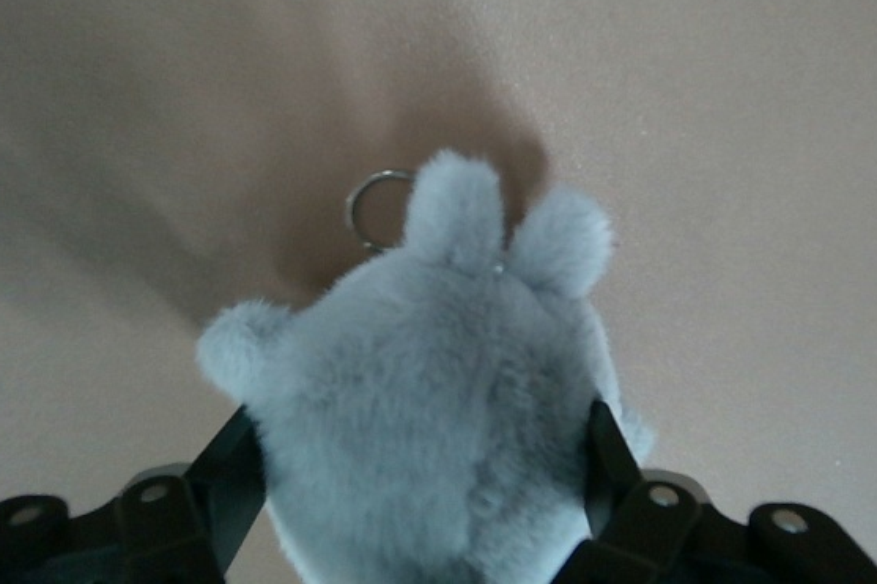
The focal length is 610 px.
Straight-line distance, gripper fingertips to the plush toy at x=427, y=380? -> Approx. 46 mm.
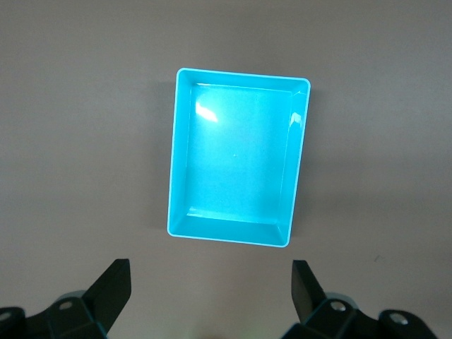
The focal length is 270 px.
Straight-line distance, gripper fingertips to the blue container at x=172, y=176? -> Approx. 382 mm.
